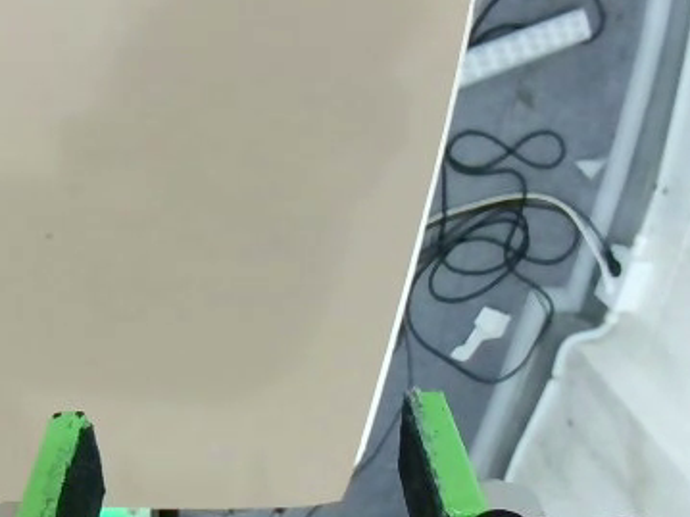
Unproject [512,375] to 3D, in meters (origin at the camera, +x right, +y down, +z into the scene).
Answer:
(0.429, 0.292, 1.725)

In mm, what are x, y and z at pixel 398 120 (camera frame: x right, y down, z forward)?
(27, -66, 330)

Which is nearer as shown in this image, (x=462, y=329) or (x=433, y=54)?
(x=433, y=54)

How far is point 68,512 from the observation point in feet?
0.358

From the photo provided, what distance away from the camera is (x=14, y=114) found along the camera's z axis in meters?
0.276

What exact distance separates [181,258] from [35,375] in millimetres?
103

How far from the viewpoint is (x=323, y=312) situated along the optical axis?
0.366 meters

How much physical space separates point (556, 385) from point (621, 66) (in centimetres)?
76.9

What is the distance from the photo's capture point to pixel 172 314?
13.46 inches

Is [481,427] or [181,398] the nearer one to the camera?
[181,398]

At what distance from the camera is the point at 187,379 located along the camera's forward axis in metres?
0.362

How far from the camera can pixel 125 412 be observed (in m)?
0.361

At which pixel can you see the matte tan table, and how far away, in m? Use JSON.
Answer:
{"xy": [8, 89], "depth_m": 0.271}

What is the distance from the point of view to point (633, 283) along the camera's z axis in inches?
58.73

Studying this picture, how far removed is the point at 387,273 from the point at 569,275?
1.381 m

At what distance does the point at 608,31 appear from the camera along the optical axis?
1.370 meters

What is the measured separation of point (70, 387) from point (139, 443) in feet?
0.180

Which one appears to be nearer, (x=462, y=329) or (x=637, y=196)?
(x=637, y=196)
